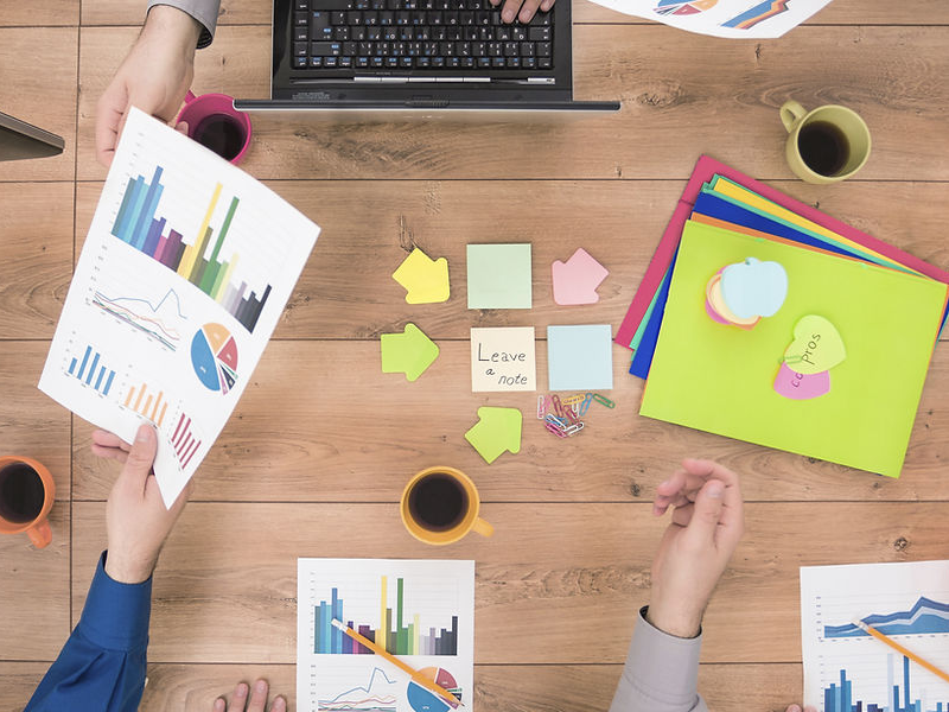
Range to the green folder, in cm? ~106.7 cm
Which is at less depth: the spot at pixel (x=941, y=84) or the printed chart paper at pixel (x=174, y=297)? the printed chart paper at pixel (x=174, y=297)
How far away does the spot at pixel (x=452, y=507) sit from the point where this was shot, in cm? ~104.0 cm
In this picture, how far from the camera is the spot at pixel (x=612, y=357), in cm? ~108.3 cm
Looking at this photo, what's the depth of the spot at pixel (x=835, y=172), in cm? ~107.8 cm
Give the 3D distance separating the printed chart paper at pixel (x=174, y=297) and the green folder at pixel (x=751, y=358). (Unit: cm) ~63.6 cm
